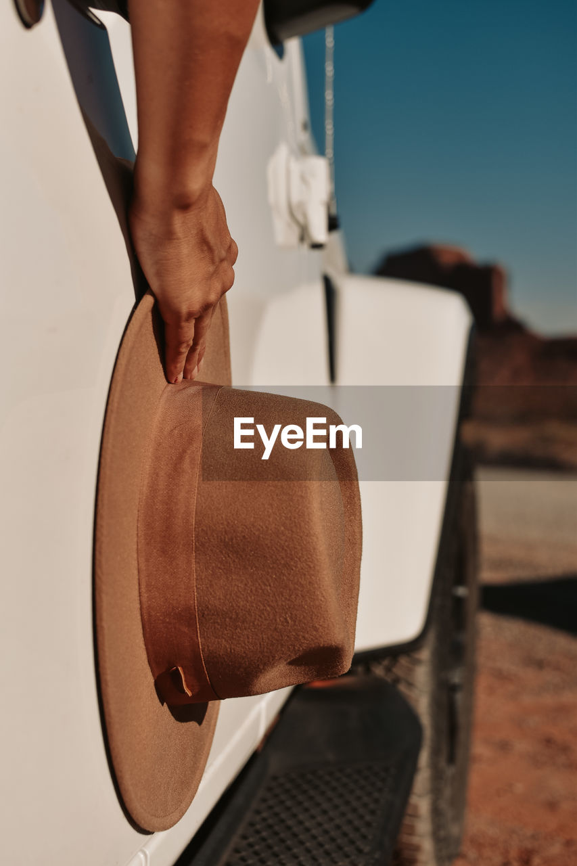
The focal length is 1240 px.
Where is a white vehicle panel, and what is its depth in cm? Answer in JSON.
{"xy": [400, 507], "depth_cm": 148.7}
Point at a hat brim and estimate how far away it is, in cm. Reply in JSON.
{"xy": [120, 648], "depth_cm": 97.3}
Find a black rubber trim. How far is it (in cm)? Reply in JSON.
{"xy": [450, 503], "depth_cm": 162.2}
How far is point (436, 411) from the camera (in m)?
1.575
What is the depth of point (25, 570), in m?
0.887
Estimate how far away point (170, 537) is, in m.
1.011
